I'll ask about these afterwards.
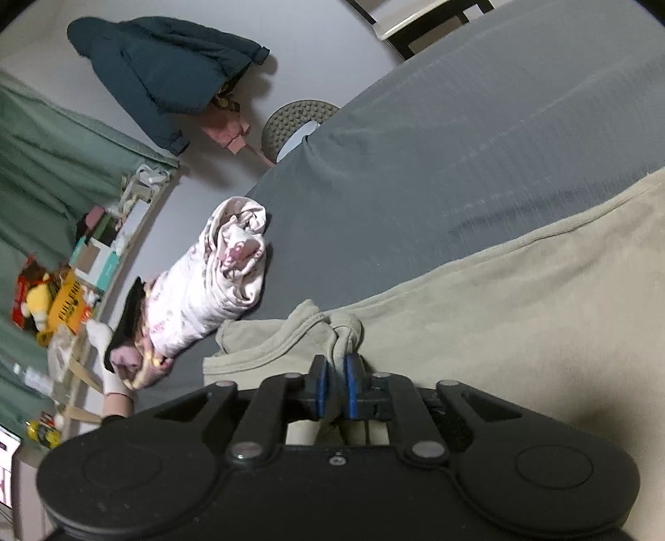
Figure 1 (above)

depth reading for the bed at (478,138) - 16.9 centimetres
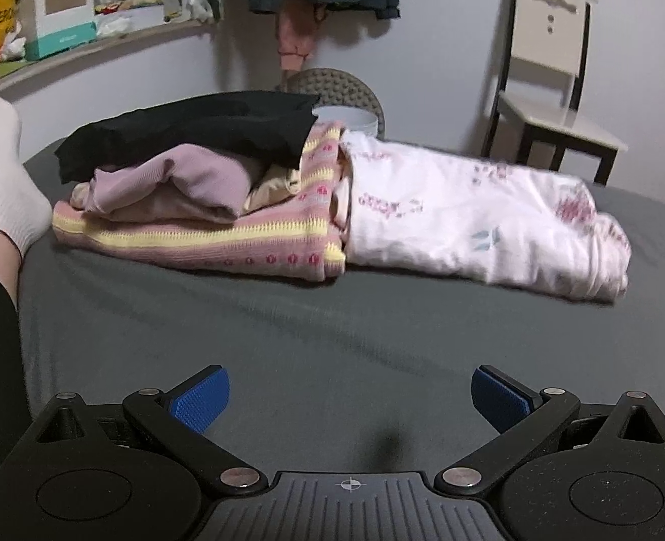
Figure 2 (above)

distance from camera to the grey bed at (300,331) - 23.8 centimetres
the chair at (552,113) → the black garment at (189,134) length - 132.7 centimetres
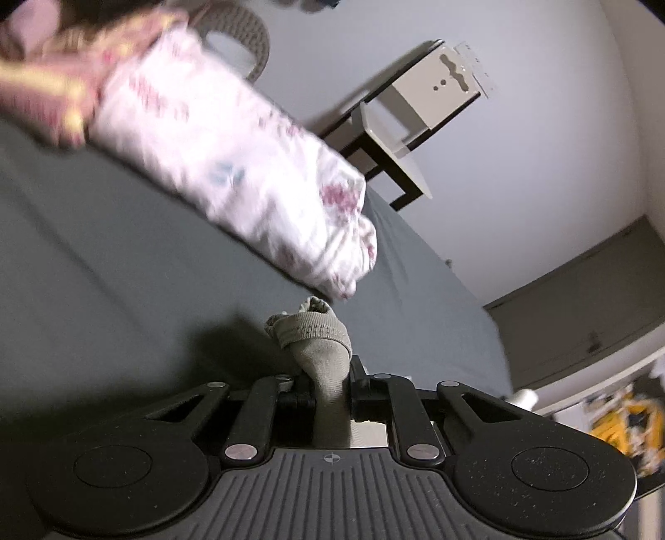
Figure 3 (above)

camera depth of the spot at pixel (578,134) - 130.3 centimetres
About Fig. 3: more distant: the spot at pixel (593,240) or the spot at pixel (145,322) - the spot at pixel (593,240)
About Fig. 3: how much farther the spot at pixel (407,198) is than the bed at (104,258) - 112.1 centimetres
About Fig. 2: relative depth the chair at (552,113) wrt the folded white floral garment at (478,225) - 83.0 centimetres
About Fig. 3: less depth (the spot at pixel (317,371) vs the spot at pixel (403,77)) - the spot at pixel (317,371)
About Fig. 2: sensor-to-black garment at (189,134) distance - 25.0 centimetres
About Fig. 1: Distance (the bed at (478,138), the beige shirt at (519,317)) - 12.6 centimetres
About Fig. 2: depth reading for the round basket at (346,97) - 144.4 centimetres
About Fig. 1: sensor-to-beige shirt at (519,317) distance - 10.7 centimetres
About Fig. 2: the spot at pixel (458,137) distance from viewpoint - 151.6 centimetres
